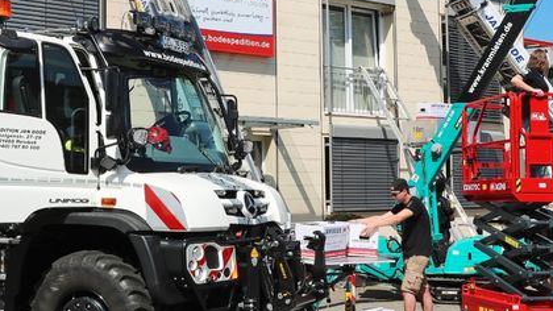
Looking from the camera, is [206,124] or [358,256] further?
[358,256]

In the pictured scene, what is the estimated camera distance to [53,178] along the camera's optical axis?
25.4 feet

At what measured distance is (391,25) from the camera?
19.1m

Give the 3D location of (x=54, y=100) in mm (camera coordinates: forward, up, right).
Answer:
(7880, 446, -1814)

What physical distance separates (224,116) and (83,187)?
1.65 metres

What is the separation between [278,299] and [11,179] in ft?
7.74

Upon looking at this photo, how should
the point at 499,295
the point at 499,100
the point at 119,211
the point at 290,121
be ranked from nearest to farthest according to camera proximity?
the point at 119,211
the point at 499,295
the point at 499,100
the point at 290,121

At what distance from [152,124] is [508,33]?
8692 millimetres

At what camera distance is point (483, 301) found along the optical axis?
10584 millimetres

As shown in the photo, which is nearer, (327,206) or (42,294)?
(42,294)

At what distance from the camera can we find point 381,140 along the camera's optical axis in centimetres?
1858

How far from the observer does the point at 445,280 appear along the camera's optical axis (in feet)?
42.5

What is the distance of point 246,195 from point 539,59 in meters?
4.76

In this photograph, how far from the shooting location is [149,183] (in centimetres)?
748

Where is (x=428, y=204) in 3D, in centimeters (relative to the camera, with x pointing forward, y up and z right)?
(1321, -66, 204)

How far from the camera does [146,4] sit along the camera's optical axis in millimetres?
13653

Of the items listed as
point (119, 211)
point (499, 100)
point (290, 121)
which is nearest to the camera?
point (119, 211)

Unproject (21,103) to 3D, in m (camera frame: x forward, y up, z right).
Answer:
(7.85, 0.42, -2.08)

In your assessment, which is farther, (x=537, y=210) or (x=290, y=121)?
(x=290, y=121)

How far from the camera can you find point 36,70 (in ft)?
25.9

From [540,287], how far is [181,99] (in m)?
4.57

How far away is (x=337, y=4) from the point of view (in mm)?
18329

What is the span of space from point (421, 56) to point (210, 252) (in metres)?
12.9
